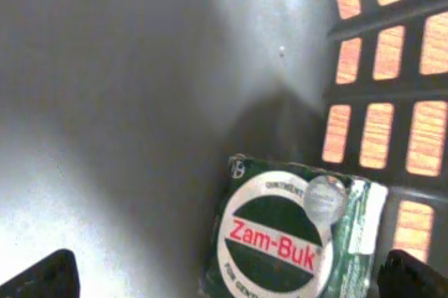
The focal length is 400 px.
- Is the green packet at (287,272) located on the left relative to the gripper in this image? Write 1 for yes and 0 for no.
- 0
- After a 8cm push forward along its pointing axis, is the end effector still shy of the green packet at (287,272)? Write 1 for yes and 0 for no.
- 0
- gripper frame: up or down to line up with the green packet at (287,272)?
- down
